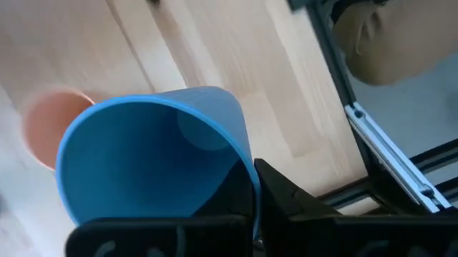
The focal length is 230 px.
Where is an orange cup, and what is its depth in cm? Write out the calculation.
Location: (51, 113)
Endpoints: (32, 153), (70, 90)
Size in pixels = √((70 − 32)² + (153 − 90)²) = 74 px
Physical size ≈ 6.5 cm
Distance = focal length × physical size ÷ size in pixels = 230 × 6.5 ÷ 74 = 20.2 cm
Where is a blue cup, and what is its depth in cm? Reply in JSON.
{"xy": [153, 147], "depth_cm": 15.5}
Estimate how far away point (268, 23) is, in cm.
30.2
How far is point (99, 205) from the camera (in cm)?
10.8
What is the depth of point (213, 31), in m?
0.305
